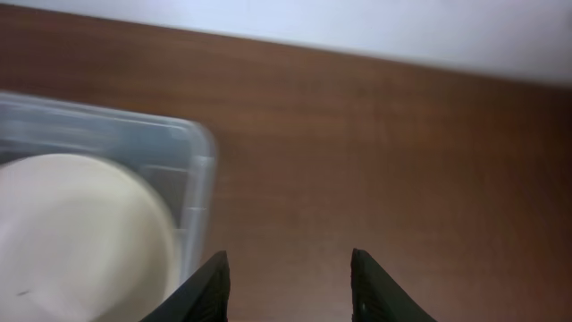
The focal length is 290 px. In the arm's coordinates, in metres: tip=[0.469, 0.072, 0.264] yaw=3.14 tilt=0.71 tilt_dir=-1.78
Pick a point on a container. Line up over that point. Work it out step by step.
Container: at (162, 146)
Going straight down, the gripper lands at: (244, 245)
Gap right in the picture ~ -0.110 m
Gap up in the picture ~ 0.120 m
Picture right, in the arm's axes = (cos(yaw), sin(yaw)) = (cos(3.14), sin(3.14)) = (-1.000, 0.002)
Picture up, in the arm's axes = (-sin(yaw), cos(yaw)) = (-0.002, -1.000)
Move = gap right * picture right + gap up * picture up = -0.110 * (-1.000, 0.002) + 0.120 * (-0.002, -1.000) = (0.110, -0.120) m
Goal = tip + move = (0.469, 0.072) + (0.110, -0.120) = (0.579, -0.048) m
Length of the move = sqrt(0.110**2 + (-0.120)**2) = 0.163 m
Lined up already (within 0.02 m)? 0.163 >= 0.02, so no
